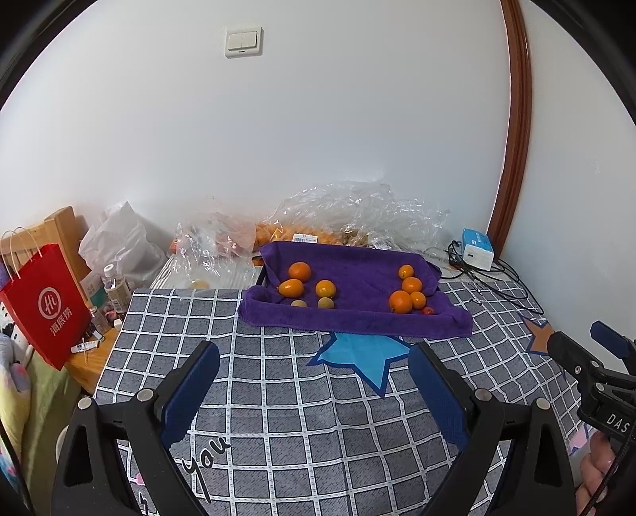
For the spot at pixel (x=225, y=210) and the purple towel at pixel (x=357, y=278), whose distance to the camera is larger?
the spot at pixel (x=225, y=210)
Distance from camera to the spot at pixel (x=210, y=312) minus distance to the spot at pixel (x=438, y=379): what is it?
about 293 millimeters
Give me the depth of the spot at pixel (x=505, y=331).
about 339 millimeters
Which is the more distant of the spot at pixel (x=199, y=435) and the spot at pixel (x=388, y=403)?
the spot at pixel (x=388, y=403)
